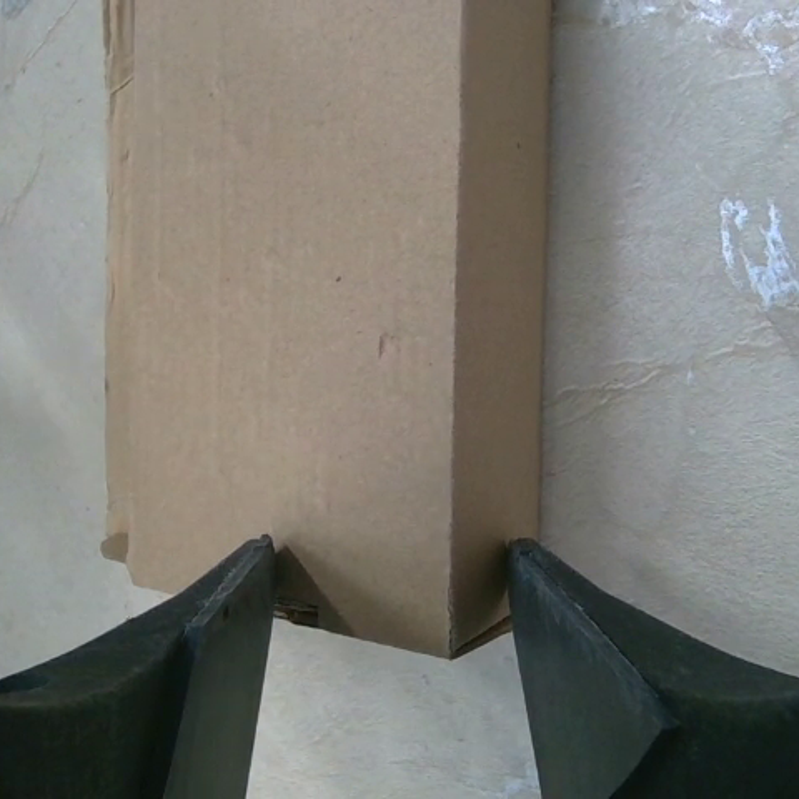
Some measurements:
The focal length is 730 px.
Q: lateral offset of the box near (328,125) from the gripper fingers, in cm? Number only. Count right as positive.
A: -1.3
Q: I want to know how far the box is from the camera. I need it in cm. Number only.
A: 14.4
